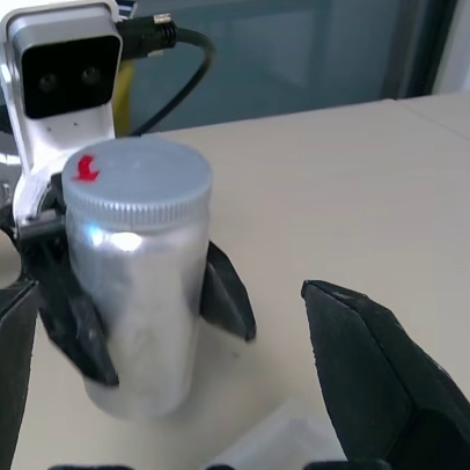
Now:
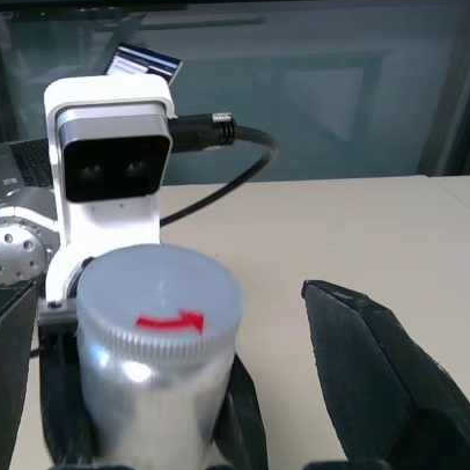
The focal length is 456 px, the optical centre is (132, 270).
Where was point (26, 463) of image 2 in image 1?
hidden
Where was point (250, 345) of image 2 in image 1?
hidden
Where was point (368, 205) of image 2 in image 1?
[331, 138]
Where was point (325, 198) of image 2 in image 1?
[288, 136]
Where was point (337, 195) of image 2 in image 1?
[299, 132]
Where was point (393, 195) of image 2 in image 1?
[353, 126]
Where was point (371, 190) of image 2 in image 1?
[332, 124]
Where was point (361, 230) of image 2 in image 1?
[326, 162]
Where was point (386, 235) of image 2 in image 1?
[350, 163]
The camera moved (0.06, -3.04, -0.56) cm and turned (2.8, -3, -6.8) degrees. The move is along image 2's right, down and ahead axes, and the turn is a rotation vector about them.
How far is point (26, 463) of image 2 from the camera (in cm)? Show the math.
In image 1: hidden, so can't triangulate
Depth by eye ≈ 32.6 cm
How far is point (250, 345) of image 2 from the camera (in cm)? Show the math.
In image 1: hidden, so can't triangulate
Depth by eye ≈ 42.7 cm
